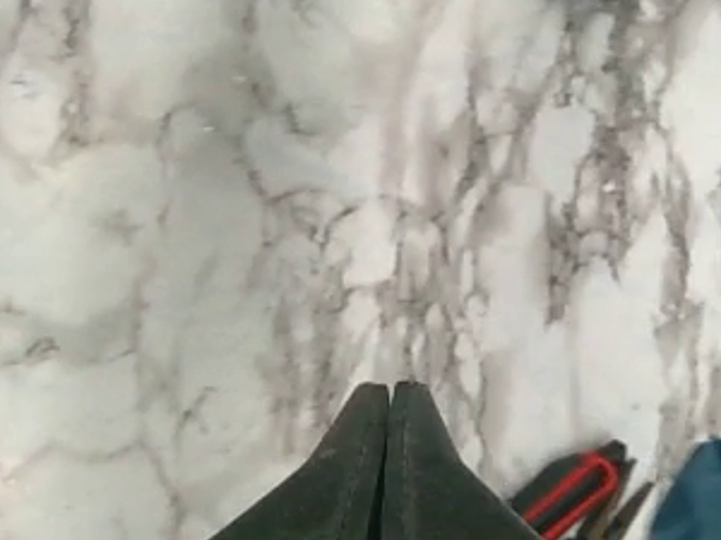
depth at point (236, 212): 439 millimeters
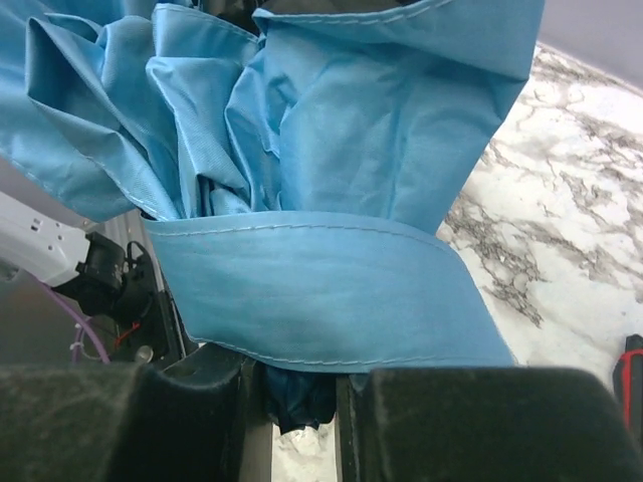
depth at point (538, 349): 411 millimeters
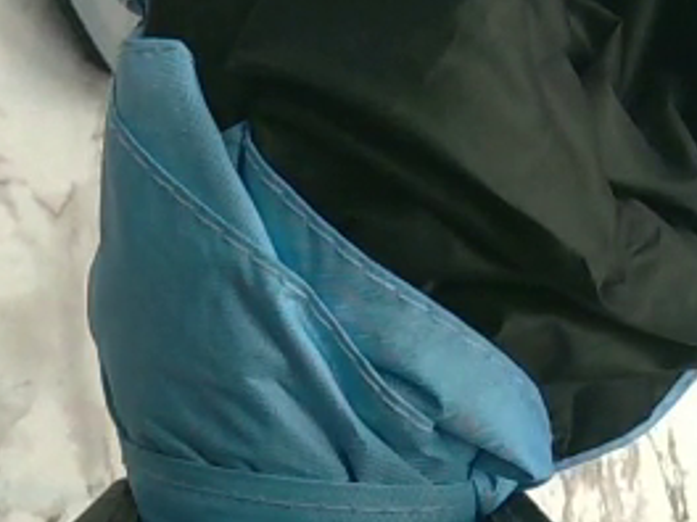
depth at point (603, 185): 110 millimeters
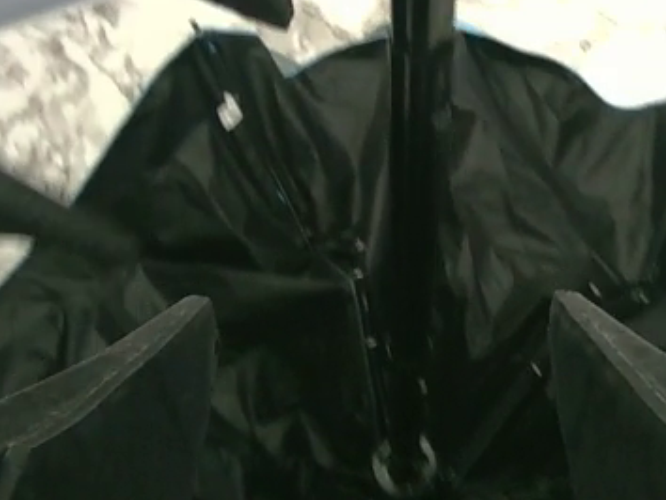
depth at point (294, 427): 375 millimeters
